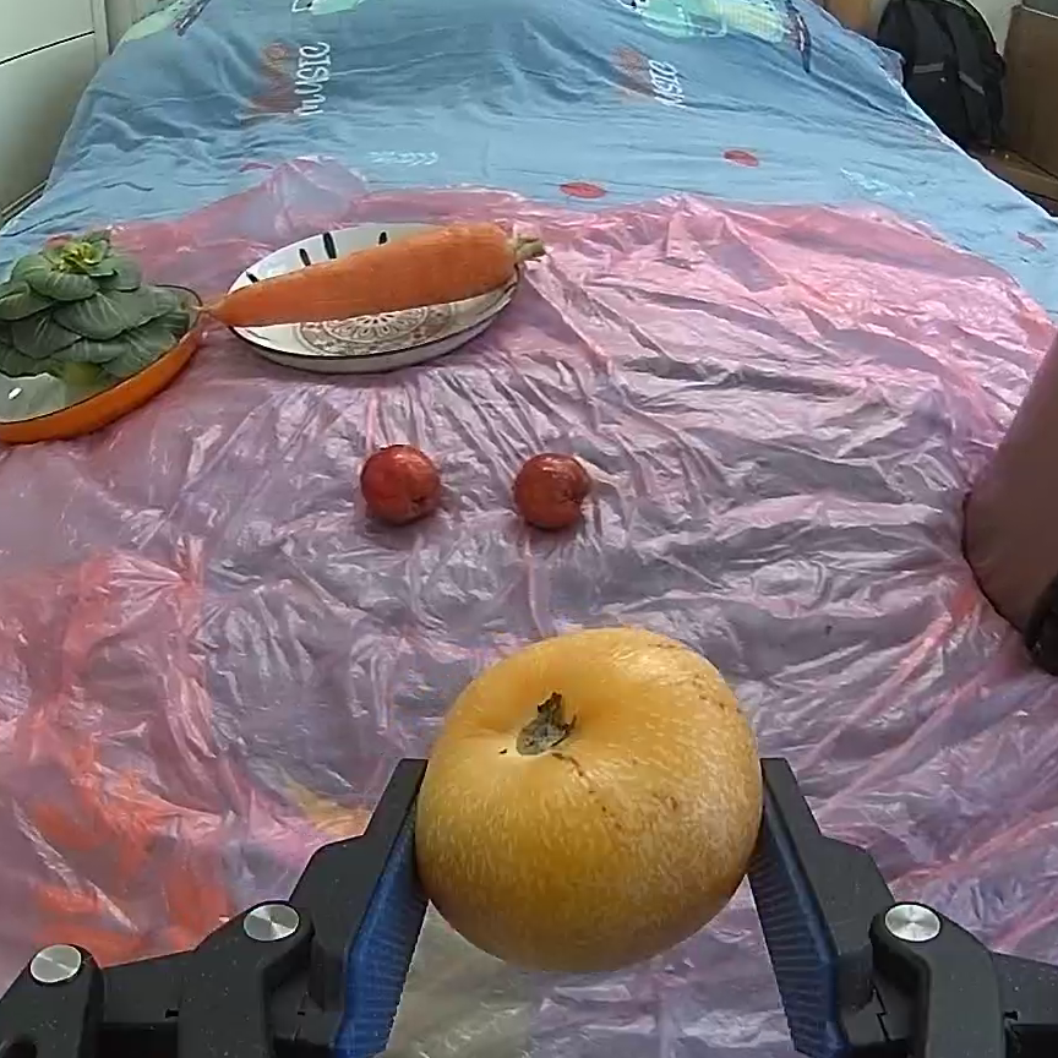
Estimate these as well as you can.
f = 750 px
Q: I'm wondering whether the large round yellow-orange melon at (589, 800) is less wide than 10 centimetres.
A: Yep
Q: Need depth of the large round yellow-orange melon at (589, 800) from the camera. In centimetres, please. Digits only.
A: 8.8
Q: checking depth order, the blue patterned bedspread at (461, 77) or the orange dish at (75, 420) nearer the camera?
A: orange dish
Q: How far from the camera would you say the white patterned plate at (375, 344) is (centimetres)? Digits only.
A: 40.8
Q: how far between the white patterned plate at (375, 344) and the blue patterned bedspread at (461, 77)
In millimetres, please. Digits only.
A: 738
